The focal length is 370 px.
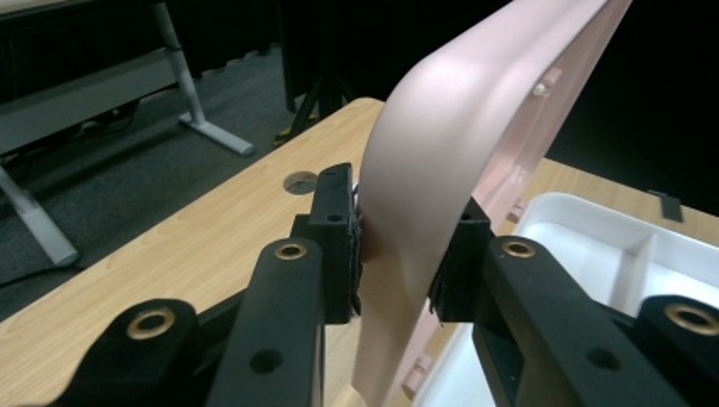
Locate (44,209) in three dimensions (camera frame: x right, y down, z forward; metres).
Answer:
(-1.190, 0.025, 1.384)

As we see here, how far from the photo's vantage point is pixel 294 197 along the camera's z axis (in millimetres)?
470

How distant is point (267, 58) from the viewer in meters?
2.447

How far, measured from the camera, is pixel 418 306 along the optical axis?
0.088 m

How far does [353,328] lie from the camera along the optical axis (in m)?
0.337

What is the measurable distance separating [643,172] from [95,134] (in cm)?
211.6

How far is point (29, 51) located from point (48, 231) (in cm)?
82.6

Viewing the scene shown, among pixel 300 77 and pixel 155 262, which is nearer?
pixel 155 262

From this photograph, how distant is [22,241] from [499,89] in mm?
1686

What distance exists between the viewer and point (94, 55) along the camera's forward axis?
1.695 meters

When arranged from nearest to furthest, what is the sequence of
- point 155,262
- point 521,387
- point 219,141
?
point 521,387 → point 155,262 → point 219,141

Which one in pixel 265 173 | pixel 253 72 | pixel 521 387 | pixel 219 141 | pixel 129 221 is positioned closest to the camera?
pixel 521 387

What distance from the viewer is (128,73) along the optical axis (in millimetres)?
1469

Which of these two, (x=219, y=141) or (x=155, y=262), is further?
(x=219, y=141)

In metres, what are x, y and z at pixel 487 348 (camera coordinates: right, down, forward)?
(0.027, 0.030, 0.076)

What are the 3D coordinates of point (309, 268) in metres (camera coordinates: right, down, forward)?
(-0.009, 0.013, 0.071)

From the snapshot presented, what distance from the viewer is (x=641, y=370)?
0.159 feet

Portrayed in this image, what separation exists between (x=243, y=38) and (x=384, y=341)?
8.534 feet

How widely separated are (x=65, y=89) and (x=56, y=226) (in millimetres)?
501

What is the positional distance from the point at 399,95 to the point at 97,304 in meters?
0.399

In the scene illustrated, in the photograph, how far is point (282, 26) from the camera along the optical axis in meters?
1.314

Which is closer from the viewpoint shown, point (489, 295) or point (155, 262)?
point (489, 295)

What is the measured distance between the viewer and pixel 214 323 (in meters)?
0.068
